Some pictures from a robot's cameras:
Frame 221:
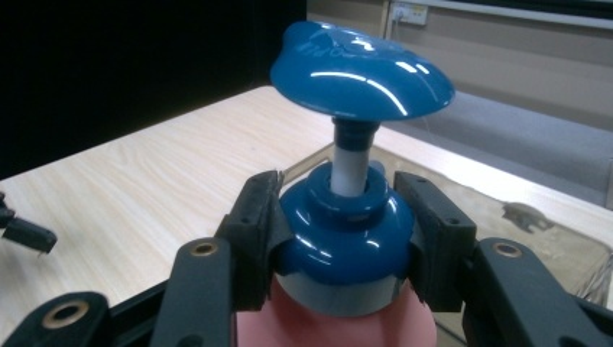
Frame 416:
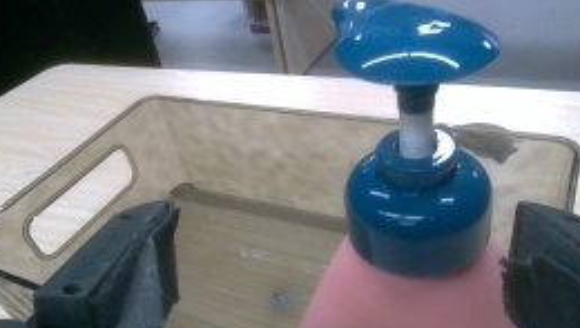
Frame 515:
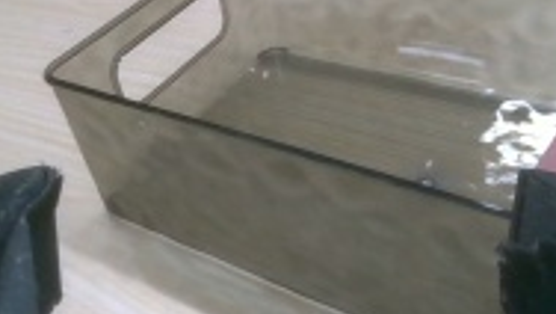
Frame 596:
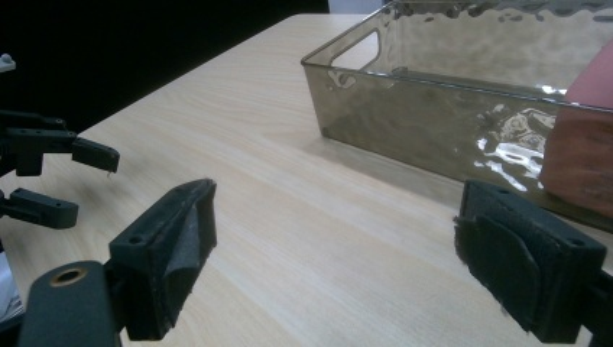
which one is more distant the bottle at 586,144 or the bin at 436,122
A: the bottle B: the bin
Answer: B
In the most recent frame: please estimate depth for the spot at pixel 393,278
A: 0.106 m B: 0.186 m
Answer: B
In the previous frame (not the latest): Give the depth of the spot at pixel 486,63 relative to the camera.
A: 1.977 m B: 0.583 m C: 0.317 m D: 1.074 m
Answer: C
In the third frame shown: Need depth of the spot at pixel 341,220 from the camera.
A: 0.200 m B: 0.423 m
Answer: A
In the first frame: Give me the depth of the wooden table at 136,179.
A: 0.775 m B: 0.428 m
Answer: B
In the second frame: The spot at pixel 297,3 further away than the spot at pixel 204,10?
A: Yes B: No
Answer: B
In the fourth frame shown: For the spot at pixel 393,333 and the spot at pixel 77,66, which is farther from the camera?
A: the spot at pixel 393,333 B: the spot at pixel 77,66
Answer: B
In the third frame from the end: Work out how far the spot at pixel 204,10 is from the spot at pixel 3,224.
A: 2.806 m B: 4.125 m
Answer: A
